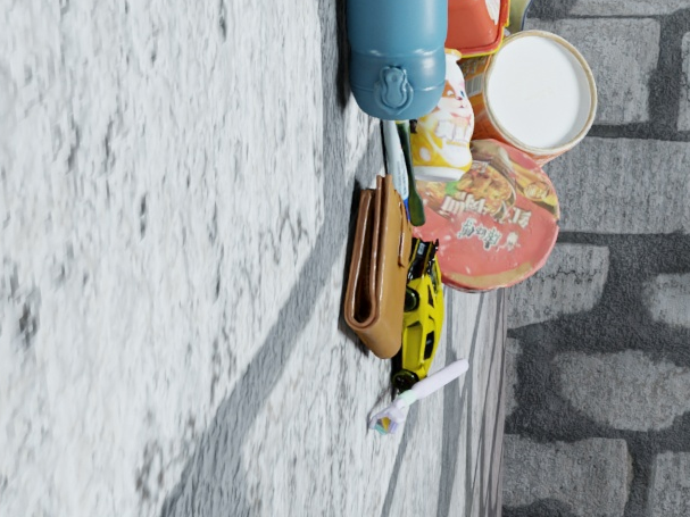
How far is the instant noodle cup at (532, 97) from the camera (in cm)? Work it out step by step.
Edge pixels: (541, 30), (541, 164)
Actual size ≈ 13.2 cm
Apparent size = 164 - 30 = 134 px
Focal length ≈ 1040 px
Depth = focal length * actual size / apparent size = 1040 * 13.2 / 134 = 102.4 cm
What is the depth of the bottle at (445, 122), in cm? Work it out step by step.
Edge pixels: (448, 50), (439, 182)
Actual size ≈ 11.0 cm
Apparent size = sqrt((448 - 439)^2 + (182 - 50)^2) = 132 px
Depth = focal length * actual size / apparent size = 1040 * 11.0 / 132 = 86.7 cm
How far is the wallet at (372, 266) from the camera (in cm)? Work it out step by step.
Edge pixels: (388, 175), (370, 351)
Actual size ≈ 12.4 cm
Apparent size = sqrt((388 - 370)^2 + (351 - 175)^2) = 177 px
Depth = focal length * actual size / apparent size = 1040 * 12.4 / 177 = 72.9 cm
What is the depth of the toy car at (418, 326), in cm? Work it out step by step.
Edge pixels: (433, 242), (409, 389)
Actual size ≈ 12.8 cm
Apparent size = sqrt((433 - 409)^2 + (389 - 242)^2) = 149 px
Depth = focal length * actual size / apparent size = 1040 * 12.8 / 149 = 89.3 cm
